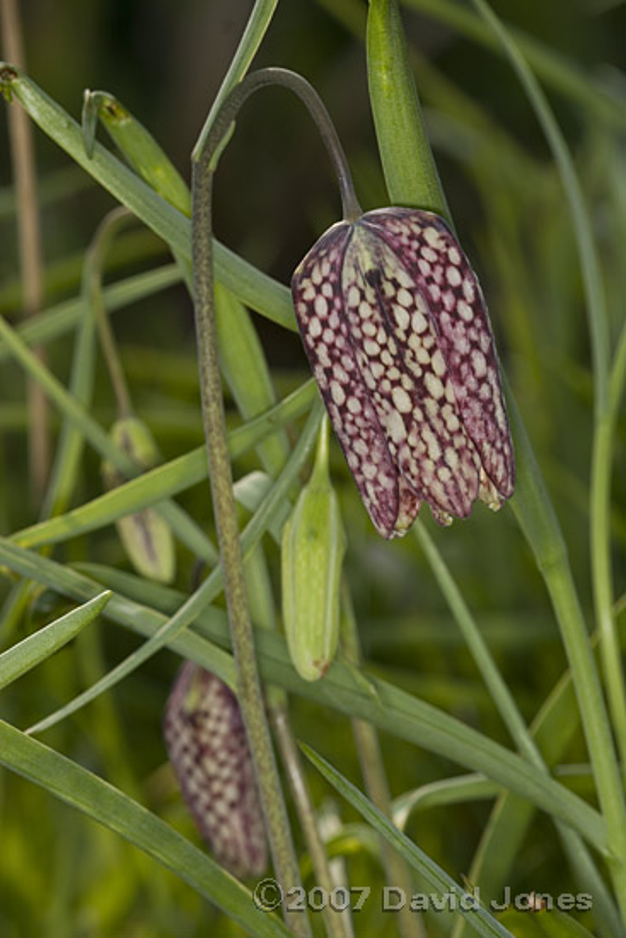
Kindly provide the distance between the green seed pod located at (313, 570) and the purple and white petal located at (343, 377). 1.2 in
I'd like to know the width of the green seed pod located at (313, 570). 0.3 in
Work out how long the purple and white petal located at (343, 377) is. 1.4 in
Estimate depth: the green seed pod located at (313, 570). 11.1 in
